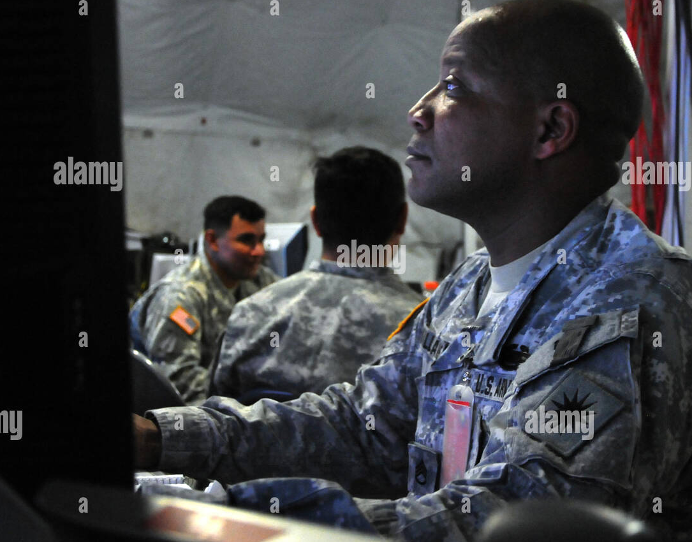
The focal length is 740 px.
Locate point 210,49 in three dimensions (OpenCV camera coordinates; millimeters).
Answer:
(-903, -1482, 5051)

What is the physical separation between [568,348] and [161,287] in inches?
100

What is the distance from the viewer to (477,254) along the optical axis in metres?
1.25

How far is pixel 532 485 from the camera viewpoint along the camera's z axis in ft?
2.25

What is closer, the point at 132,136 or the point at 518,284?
the point at 518,284

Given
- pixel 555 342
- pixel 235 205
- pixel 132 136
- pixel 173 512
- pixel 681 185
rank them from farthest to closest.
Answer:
pixel 132 136 → pixel 235 205 → pixel 681 185 → pixel 555 342 → pixel 173 512

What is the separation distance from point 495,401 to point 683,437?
0.21 metres

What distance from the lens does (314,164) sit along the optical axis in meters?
2.15

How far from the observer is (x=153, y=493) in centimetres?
63

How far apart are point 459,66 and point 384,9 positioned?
3769 millimetres

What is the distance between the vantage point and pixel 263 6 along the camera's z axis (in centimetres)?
459

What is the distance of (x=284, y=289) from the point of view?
2.04 meters

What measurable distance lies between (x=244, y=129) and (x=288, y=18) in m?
1.52

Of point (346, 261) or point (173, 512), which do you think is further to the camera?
point (346, 261)

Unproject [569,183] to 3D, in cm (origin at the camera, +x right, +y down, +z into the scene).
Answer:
(31, -12, 102)

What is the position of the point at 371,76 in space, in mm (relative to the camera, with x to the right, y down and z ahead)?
(181, -1369, 5281)

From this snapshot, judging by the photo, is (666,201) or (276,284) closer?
(666,201)

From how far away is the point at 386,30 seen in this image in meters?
4.78

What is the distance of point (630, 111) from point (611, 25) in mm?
119

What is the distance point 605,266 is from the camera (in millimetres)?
880

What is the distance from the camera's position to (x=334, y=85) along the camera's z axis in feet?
17.8

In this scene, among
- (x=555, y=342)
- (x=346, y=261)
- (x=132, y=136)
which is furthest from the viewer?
(x=132, y=136)

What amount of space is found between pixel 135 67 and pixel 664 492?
5.04 meters
